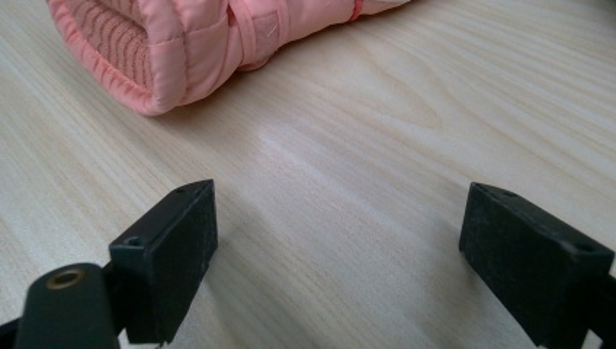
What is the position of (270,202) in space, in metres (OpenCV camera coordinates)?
(-0.013, 0.010, 0.112)

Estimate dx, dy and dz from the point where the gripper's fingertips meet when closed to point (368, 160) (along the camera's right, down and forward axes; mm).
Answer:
(14, -14, 8)

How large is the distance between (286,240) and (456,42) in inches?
4.92

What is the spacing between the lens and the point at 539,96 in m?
0.134

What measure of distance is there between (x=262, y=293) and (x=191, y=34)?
0.268 feet

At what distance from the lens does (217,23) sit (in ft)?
0.336

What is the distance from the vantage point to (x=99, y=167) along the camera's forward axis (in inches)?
4.70

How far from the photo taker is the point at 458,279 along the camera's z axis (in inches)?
3.89

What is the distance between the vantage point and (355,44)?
5.93 inches

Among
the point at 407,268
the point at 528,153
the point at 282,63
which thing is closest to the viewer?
the point at 407,268

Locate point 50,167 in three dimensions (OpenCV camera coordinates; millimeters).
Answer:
(-98, -3, 120)

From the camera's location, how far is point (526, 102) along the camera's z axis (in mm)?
133

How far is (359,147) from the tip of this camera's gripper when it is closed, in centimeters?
2.5

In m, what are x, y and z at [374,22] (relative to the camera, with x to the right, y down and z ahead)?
(0.034, -0.077, 0.158)

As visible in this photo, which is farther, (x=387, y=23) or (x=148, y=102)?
(x=387, y=23)

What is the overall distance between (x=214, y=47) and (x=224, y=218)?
2.29 inches

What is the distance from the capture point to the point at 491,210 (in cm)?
7.8

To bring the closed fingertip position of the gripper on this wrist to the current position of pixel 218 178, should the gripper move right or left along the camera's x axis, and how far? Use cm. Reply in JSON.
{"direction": "left", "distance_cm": 4.2}

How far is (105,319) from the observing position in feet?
0.154

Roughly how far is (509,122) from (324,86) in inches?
3.05

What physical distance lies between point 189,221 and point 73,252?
0.200 ft

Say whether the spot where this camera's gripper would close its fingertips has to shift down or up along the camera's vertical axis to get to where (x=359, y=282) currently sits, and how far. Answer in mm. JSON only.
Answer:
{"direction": "down", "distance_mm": 25}

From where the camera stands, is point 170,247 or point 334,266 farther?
point 334,266

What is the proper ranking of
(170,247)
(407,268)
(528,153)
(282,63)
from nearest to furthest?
(170,247)
(407,268)
(528,153)
(282,63)

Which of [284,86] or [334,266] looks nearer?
[334,266]

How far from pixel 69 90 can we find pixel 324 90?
11.3 centimetres

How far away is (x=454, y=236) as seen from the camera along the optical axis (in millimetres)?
105
